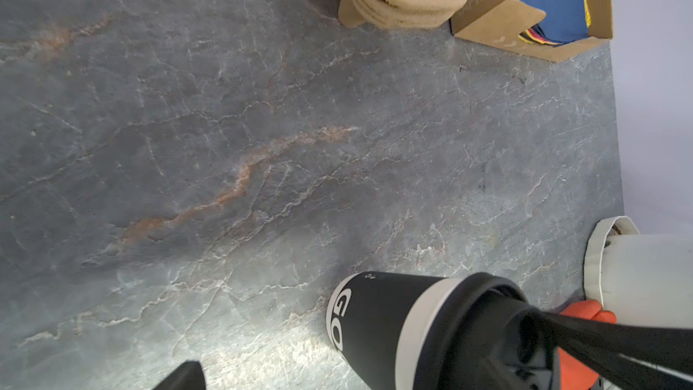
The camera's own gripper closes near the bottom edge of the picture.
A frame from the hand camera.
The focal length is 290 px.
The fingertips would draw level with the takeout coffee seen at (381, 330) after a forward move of 47 mm.
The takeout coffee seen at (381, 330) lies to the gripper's right.
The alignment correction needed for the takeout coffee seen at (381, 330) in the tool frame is 26 mm right and 31 mm down.
